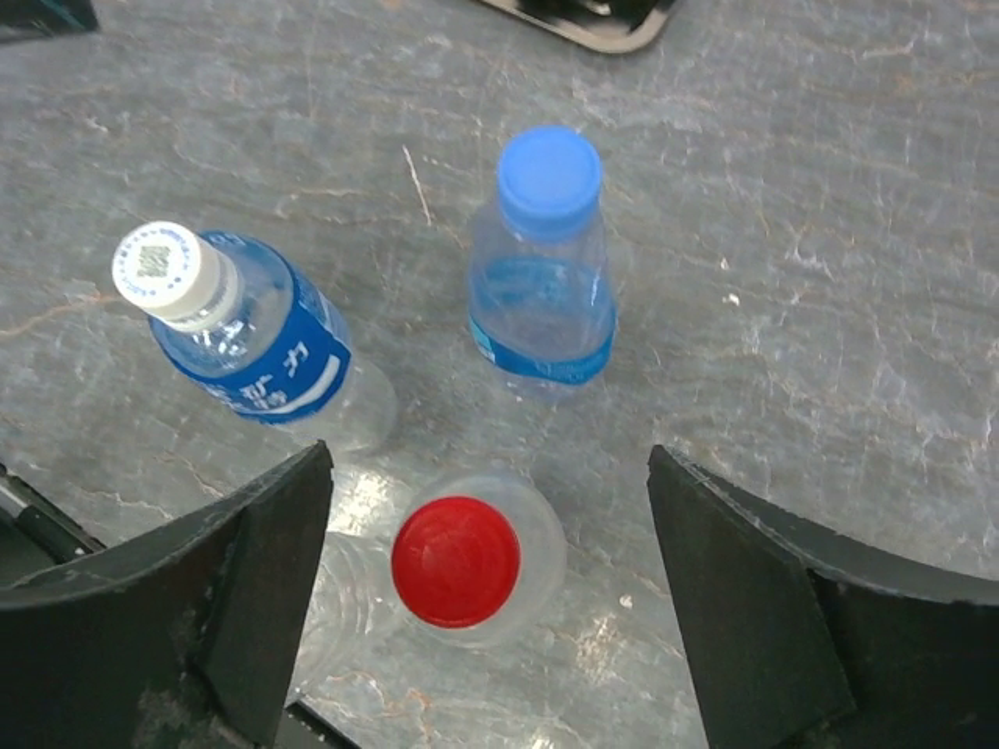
Moving at the same steady speed straight from the camera, which could the gripper reach last, the bottle located at (542, 311) or the red cap located at (456, 550)?
The bottle
If you pan a magnifier upward starting at the photo's bottom edge, which of the bottle located at (542, 311) or the red cap located at (456, 550) does it pass over first?
The red cap
